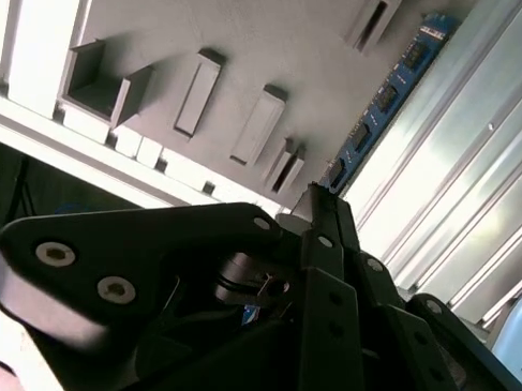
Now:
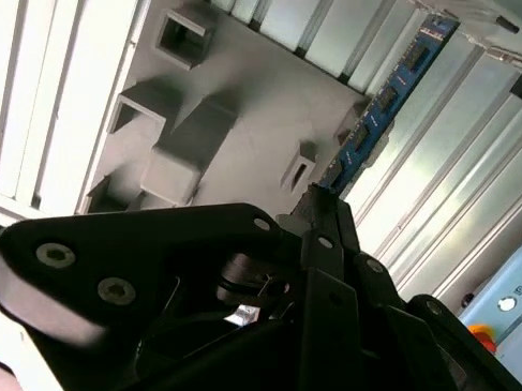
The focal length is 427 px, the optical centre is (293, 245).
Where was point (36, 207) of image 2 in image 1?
[5, 96]
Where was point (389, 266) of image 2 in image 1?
[475, 180]
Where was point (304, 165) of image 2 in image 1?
[381, 10]
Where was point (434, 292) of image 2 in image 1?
out of view
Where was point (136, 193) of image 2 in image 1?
[140, 68]
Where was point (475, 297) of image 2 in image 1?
out of view
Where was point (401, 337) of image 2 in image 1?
on the gripper
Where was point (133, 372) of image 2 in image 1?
on the gripper
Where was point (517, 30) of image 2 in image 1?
out of view
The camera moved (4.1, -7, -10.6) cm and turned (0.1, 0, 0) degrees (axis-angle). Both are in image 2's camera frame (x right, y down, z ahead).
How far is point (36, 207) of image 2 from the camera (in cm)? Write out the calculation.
Same point in image 1: (5, 96)
Lens distortion: small
Without the rotation = (5, 96) rotated by (-0.1, 0, 0) degrees = (5, 97)
Shift in y = 97 − 207 = -110 px
Pixels from centre = 97 − 245 = -148 px
Depth = (focal length × move down − pixels from centre × move ahead) ÷ shift = (427 × (-7) − (-148) × (-10.6)) ÷ (-110) = (-2989 − 1568.8) ÷ (-110) = -4557.8 ÷ (-110) = 41.4 cm
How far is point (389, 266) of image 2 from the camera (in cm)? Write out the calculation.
Same point in image 1: (475, 180)
Lens distortion: small
Without the rotation = (475, 180) rotated by (-0.1, 0, 0) degrees = (475, 181)
Shift in x = 475 − 389 = 86 px
Pixels from centre = 475 − 293 = 182 px
Depth = (focal length × move right − pixels from centre × move ahead) ÷ shift = (427 × 4.1 − 182 × (-10.6)) ÷ 86 = (1750.7 − (-1929.2)) ÷ 86 = 3679.9 ÷ 86 = 42.8 cm
